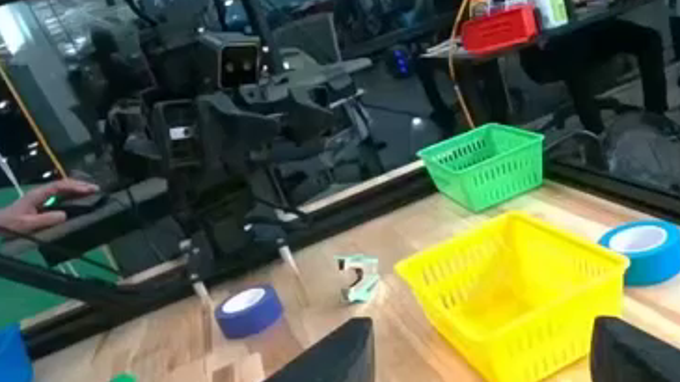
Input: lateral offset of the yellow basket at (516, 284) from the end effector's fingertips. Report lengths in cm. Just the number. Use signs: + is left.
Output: -5.8
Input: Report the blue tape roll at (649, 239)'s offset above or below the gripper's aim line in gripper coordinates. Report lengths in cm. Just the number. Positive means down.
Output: 11.1
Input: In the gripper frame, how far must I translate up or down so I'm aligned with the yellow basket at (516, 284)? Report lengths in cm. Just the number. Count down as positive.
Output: 15.4
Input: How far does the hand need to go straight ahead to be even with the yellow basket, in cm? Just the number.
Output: 35.6
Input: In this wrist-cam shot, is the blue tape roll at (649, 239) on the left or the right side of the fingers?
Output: right
